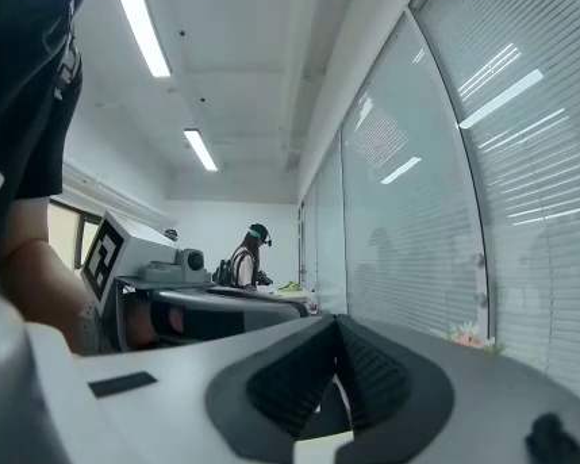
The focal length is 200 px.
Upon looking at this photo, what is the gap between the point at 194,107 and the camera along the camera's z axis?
2.814 meters

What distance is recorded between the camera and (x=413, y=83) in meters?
0.643

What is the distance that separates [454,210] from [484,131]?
0.248 metres

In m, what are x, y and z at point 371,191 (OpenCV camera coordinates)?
(0.468, -0.236, 1.105)

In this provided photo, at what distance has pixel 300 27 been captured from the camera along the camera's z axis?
5.208 feet

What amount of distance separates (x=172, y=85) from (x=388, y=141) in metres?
2.992

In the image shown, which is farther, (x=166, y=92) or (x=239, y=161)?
(x=239, y=161)

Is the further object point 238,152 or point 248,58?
point 238,152

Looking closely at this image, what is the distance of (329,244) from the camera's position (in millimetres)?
2013

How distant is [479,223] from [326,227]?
68.35 inches

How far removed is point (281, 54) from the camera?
204.9 centimetres

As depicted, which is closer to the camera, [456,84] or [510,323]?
[510,323]

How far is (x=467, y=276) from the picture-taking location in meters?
0.438

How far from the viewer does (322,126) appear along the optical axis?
7.630 ft

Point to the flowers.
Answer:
[475,338]

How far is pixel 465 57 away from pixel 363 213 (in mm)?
970

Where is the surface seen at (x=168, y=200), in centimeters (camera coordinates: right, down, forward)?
(-287.2, -67.7, 459.7)

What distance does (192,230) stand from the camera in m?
4.487
